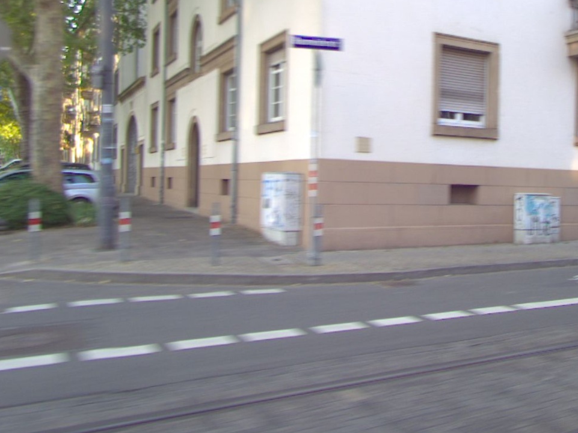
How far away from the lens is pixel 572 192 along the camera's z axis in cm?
1357

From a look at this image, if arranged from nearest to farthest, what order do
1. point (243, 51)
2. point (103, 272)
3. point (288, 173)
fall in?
point (103, 272)
point (288, 173)
point (243, 51)

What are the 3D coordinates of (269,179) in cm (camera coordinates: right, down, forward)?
(-36, -72, 1197)

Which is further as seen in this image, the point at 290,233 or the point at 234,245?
the point at 290,233

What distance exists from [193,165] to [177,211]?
120 inches

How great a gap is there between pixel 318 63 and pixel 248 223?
5516mm

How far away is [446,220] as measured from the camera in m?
12.2

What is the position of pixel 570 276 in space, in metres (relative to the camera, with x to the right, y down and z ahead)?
(4.30, 0.90, 8.64)

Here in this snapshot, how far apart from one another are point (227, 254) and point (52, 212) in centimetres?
571

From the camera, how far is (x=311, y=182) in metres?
9.56

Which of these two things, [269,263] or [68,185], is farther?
[68,185]

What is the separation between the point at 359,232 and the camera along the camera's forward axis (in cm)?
1131

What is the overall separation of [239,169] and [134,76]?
1611cm

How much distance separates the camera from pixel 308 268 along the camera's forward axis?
906 cm

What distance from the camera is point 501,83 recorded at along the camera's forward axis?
12.5 meters

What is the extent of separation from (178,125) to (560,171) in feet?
43.1

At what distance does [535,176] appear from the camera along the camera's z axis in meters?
13.1

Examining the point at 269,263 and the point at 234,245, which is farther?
the point at 234,245

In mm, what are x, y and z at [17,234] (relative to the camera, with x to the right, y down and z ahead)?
(-5062, 302, 12079)

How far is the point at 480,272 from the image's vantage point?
9.21 m

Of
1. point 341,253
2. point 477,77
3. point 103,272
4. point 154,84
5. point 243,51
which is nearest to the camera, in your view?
point 103,272

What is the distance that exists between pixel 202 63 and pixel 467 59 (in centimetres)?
894

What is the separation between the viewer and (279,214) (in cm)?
1145
